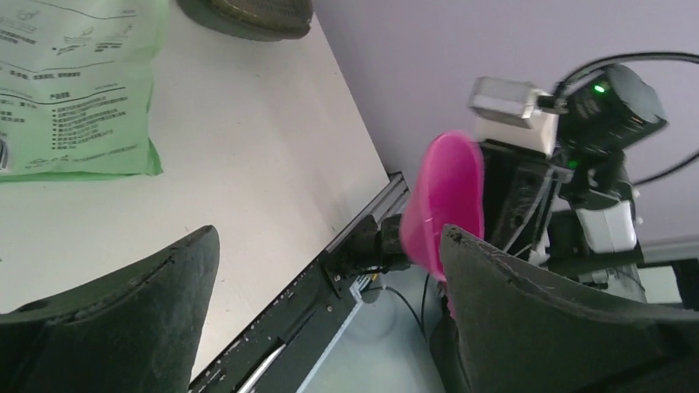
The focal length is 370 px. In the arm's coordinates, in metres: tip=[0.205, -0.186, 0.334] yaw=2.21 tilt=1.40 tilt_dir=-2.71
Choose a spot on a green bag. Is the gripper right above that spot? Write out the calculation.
Green bag: at (63, 33)
Going straight down, the gripper lands at: (64, 300)
Gap right in the picture ~ -0.084 m
Gap up in the picture ~ 0.163 m
Picture right, in the arm's axes = (cos(yaw), sin(yaw)) = (cos(2.21), sin(2.21)) = (-0.597, 0.803)
Picture up, in the arm's axes = (-sin(yaw), cos(yaw)) = (-0.803, -0.597)
Move = gap right * picture right + gap up * picture up = -0.084 * (-0.597, 0.803) + 0.163 * (-0.803, -0.597) = (-0.081, -0.165) m
Goal = tip + move = (0.205, -0.186) + (-0.081, -0.165) = (0.124, -0.351) m
Distance to move = sqrt((-0.081)**2 + (-0.165)**2) = 0.184 m
Lined up (within 0.02 m)? 0.184 >= 0.02, so no
